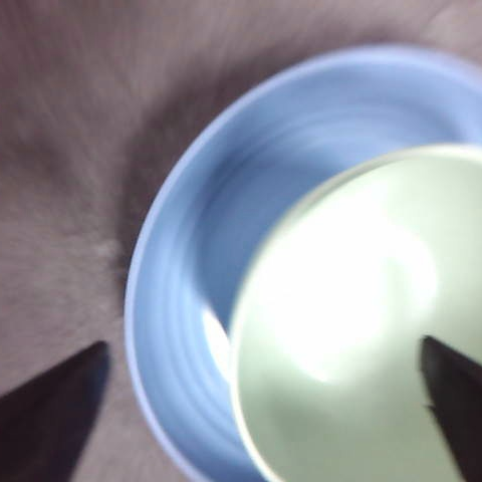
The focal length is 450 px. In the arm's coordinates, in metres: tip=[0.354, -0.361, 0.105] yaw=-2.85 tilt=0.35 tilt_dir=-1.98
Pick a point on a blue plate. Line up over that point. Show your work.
Blue plate: pixel (344, 107)
Spot straight below the gripper: (243, 315)
Offset right in the picture ≈ 0.044 m
Offset up in the picture ≈ 0.077 m
Picture right, in the arm's axes = (cos(yaw), sin(yaw)) = (cos(-2.85), sin(-2.85)) = (-0.958, -0.287)
Picture up, in the arm's axes = (-sin(yaw), cos(yaw)) = (0.287, -0.958)
Move = offset right × picture right + offset up × picture up = 0.044 × (-0.958, -0.287) + 0.077 × (0.287, -0.958) = (-0.020, -0.086) m
Goal = tip + move = (0.354, -0.361) + (-0.020, -0.086) = (0.334, -0.447) m
Distance to move = √((-0.020)² + (-0.086)²) = 0.088 m
Lined up before moving (within 0.02 m)? 0.088 ≥ 0.02, so no
